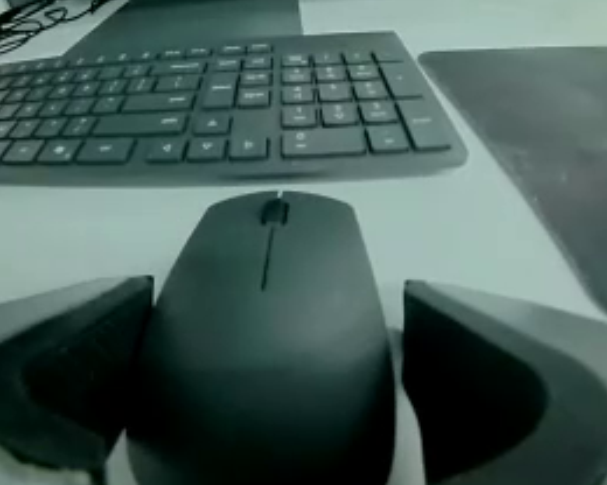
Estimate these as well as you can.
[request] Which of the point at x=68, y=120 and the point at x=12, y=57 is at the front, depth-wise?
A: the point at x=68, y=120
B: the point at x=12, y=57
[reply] A: the point at x=68, y=120
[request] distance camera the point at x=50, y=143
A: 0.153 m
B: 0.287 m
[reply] A: 0.153 m
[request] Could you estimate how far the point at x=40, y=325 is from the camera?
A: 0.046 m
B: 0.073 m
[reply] B: 0.073 m
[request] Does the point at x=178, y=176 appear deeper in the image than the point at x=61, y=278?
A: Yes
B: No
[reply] A: Yes
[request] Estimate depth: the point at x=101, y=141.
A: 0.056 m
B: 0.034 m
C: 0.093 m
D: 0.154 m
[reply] D: 0.154 m
